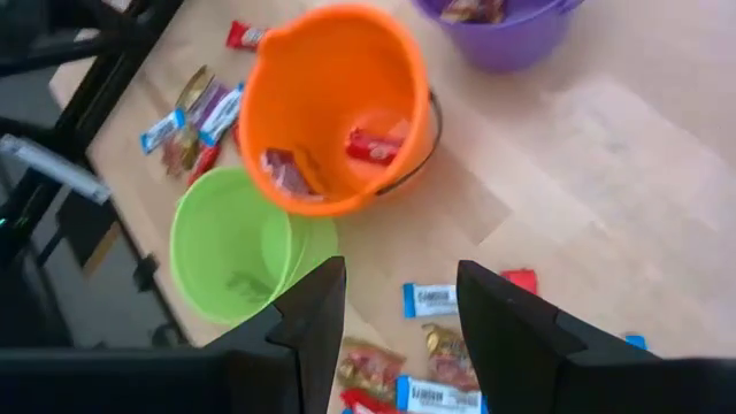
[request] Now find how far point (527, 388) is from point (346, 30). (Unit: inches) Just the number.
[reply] 11.8
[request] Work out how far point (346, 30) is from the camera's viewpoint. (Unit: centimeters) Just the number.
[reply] 30.3
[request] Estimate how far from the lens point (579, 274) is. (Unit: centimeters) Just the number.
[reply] 32.6
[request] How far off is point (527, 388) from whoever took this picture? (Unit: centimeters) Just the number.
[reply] 6.8
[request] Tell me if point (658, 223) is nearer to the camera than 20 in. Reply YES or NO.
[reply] YES
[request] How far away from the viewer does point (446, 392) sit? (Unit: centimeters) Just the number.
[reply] 35.5
